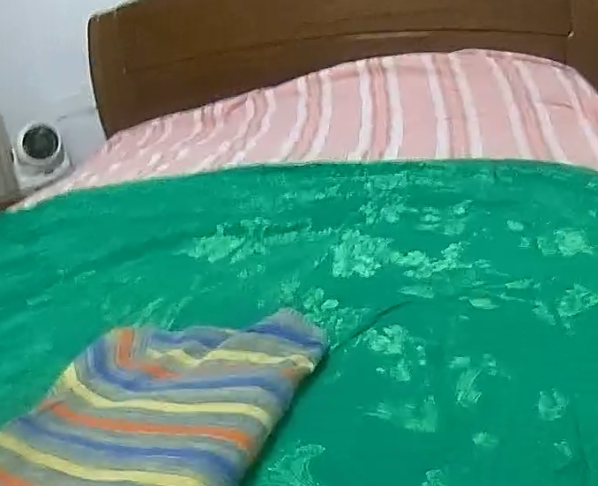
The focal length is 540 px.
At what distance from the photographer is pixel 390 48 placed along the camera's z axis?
1.64 meters

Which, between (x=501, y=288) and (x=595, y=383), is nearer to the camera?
(x=595, y=383)

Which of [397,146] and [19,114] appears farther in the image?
[19,114]

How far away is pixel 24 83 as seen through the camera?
2.02 m

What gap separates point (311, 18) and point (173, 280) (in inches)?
52.24

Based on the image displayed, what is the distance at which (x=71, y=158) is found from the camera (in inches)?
83.52

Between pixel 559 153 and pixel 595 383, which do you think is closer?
pixel 595 383

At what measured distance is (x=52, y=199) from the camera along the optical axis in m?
1.25

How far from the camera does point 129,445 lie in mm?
337

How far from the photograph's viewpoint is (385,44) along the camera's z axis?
164.7 cm

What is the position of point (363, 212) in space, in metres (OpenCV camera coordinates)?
(0.093, -0.046, 0.780)

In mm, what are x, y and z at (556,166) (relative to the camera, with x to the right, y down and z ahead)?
(483, -173, 949)

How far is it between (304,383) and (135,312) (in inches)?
9.49

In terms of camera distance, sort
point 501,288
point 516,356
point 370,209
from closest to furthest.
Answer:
point 516,356 < point 501,288 < point 370,209

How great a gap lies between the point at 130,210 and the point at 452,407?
76.6 cm

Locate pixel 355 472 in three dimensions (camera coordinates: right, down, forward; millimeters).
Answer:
(37, 141, 312)

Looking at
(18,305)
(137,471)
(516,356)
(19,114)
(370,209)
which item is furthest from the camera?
(19,114)

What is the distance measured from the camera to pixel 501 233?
658 millimetres

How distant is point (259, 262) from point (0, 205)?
5.608ft

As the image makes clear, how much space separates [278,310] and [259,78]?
55.01 inches

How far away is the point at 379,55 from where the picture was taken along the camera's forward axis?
165.7cm

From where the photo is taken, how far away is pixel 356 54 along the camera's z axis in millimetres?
1673

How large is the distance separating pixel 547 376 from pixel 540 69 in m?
1.29
